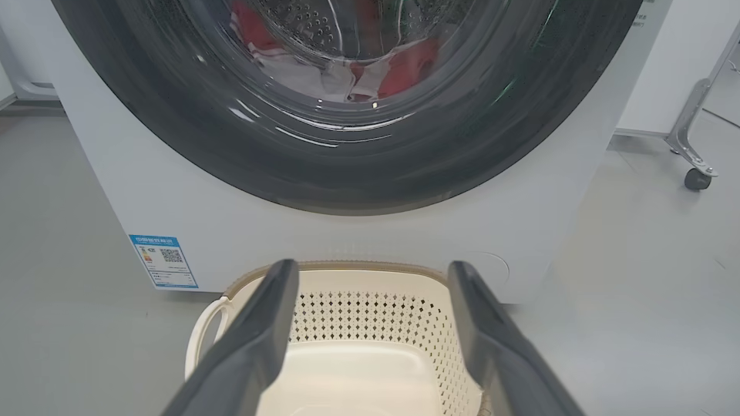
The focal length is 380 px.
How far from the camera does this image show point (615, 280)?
0.61 meters

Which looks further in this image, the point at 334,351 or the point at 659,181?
the point at 659,181

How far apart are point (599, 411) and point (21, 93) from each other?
1254 millimetres

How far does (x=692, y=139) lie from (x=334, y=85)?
1187 mm

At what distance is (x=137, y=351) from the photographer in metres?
0.48

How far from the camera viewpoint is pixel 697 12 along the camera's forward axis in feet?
2.44

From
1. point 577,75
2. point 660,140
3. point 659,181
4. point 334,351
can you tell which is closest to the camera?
point 577,75

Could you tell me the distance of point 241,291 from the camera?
40.7 centimetres

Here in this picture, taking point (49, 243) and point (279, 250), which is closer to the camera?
point (279, 250)

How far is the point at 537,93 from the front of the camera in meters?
0.30

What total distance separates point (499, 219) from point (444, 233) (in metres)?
0.06

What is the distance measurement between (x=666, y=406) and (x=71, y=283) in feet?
2.71

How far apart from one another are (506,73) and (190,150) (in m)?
0.28

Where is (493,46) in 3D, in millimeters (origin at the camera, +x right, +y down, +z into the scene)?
(105, -136, 315)

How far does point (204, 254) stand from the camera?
47.9cm

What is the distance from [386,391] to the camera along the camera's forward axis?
0.44 metres

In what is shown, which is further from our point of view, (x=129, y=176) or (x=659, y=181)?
(x=659, y=181)

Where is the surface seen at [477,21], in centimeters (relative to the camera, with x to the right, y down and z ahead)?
(9.2, -15.9, 31.7)

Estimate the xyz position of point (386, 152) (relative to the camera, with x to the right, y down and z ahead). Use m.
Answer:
(0.016, -0.051, 0.348)

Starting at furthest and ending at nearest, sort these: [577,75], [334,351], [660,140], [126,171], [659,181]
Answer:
[660,140] → [659,181] → [334,351] → [126,171] → [577,75]

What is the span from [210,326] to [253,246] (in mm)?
112

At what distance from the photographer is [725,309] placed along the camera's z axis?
0.57 m

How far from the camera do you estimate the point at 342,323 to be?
1.537 feet
